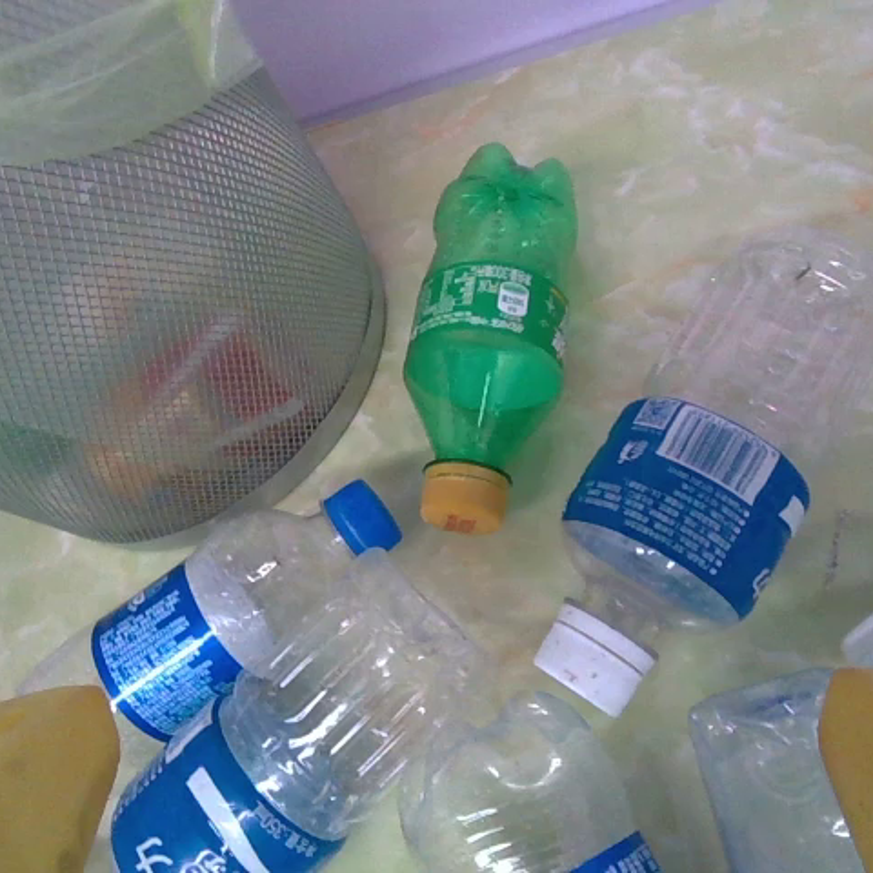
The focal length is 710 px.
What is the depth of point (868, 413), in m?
0.250
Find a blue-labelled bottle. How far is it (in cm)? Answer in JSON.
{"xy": [684, 513], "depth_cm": 19.4}
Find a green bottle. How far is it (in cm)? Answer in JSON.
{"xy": [481, 371], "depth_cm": 25.4}
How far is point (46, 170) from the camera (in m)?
0.179
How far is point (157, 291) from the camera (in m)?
0.222
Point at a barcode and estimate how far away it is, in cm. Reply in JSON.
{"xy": [721, 450], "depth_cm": 19.8}
